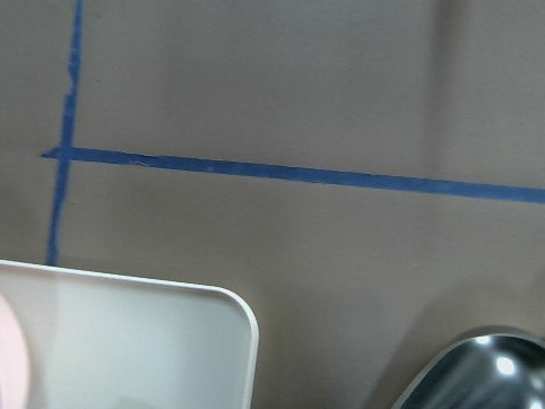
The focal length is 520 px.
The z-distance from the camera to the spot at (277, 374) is 38.6 centimeters.
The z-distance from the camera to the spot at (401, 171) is 37.9 centimeters.
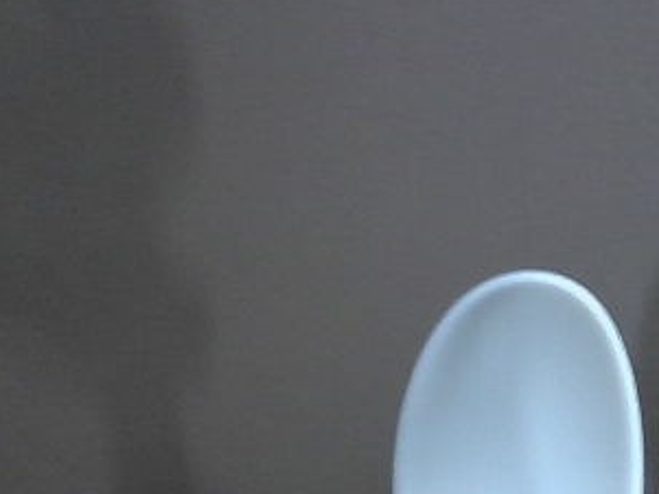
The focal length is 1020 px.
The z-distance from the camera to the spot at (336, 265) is 24.2 centimeters.
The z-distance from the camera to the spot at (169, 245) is 23.8 centimeters.
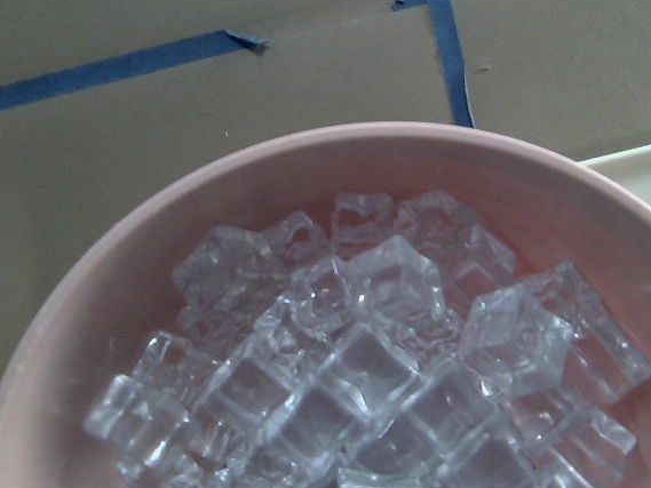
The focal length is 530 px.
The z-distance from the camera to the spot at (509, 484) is 15.9 centimeters.
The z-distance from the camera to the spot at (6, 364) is 22.8 centimeters.
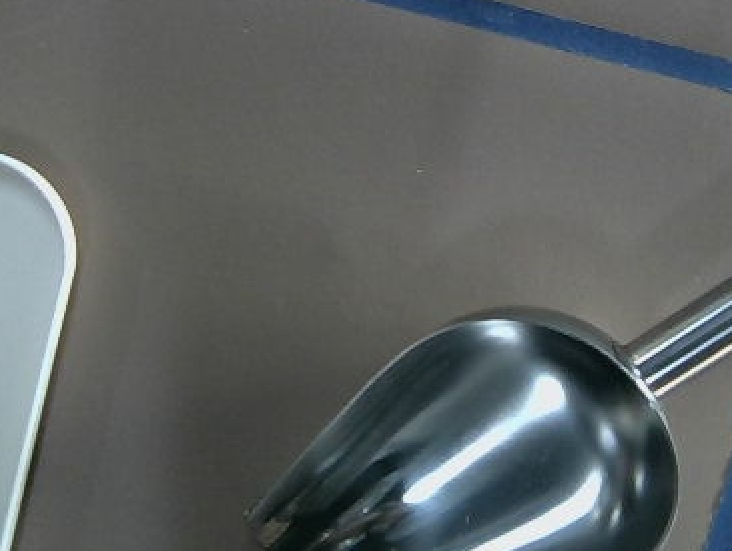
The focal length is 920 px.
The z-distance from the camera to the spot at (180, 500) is 34.3 centimeters.
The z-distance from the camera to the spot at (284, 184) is 32.0 centimeters.
